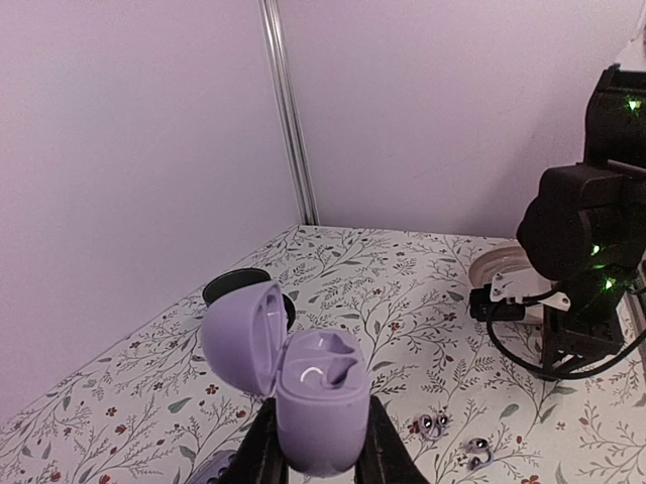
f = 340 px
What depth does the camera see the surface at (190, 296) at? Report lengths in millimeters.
602 mm.

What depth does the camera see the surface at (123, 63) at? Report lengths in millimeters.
450 mm.

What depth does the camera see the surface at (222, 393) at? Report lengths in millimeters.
365 mm.

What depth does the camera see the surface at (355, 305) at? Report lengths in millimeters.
495 mm.

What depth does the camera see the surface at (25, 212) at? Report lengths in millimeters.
356 mm.

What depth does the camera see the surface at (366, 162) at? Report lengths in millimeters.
747 mm.

